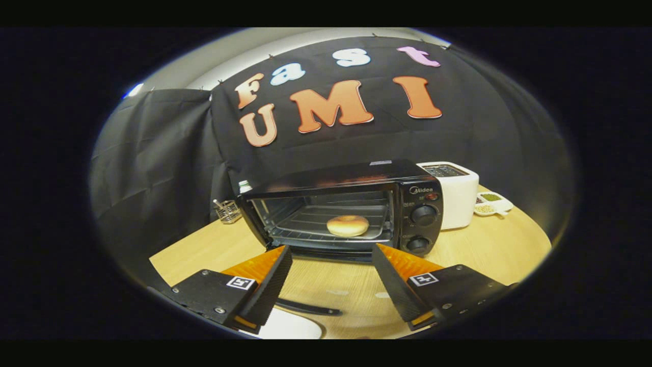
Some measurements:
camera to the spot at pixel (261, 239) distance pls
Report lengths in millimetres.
The spot at pixel (261, 239) sits about 355 millimetres away.
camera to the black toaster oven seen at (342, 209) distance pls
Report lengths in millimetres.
The black toaster oven seen at (342, 209) sits about 436 millimetres away.
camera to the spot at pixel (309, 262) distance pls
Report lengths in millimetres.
The spot at pixel (309, 262) sits about 319 millimetres away.
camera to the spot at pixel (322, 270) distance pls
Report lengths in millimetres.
The spot at pixel (322, 270) sits about 288 millimetres away.
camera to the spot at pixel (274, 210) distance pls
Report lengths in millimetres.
The spot at pixel (274, 210) sits about 398 millimetres away.
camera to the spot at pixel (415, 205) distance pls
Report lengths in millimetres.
The spot at pixel (415, 205) sits about 193 millimetres away.
